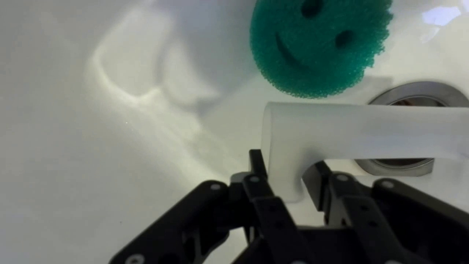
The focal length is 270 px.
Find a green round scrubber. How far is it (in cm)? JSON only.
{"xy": [318, 37], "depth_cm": 19.5}
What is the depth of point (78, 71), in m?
0.263
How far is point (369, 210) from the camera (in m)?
0.095
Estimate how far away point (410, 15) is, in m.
0.212
